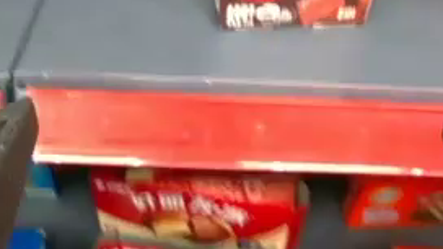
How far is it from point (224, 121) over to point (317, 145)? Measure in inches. The vector from point (224, 121) to point (317, 145) has a length of 2.0 inches.
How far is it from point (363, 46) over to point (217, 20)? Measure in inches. The vector from point (363, 46) to point (217, 20) has a length of 3.4 inches.
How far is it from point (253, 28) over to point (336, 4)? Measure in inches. The vector from point (253, 28) to point (336, 4) has a length of 1.9 inches.
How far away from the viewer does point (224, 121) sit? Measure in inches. Point (224, 121) sits 10.7 inches from the camera.
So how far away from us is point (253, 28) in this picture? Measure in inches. The z-distance from the camera to point (253, 28) is 12.0 inches.
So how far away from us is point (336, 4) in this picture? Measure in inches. Along the camera's viewing axis, point (336, 4) is 11.8 inches out.
